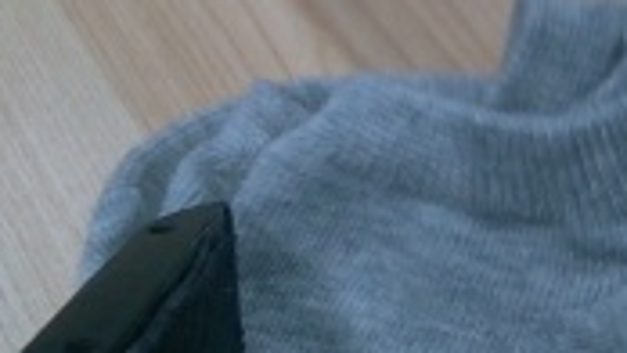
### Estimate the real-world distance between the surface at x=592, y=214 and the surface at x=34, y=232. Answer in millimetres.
Looks like 96 millimetres.

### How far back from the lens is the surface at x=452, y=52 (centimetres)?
Looks like 13.7 centimetres.

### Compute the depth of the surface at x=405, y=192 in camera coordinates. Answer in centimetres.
Around 10.3 centimetres.

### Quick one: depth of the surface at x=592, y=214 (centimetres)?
It's 9.4 centimetres away.

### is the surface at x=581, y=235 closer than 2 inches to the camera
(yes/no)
no

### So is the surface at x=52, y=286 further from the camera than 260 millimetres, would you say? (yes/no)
no

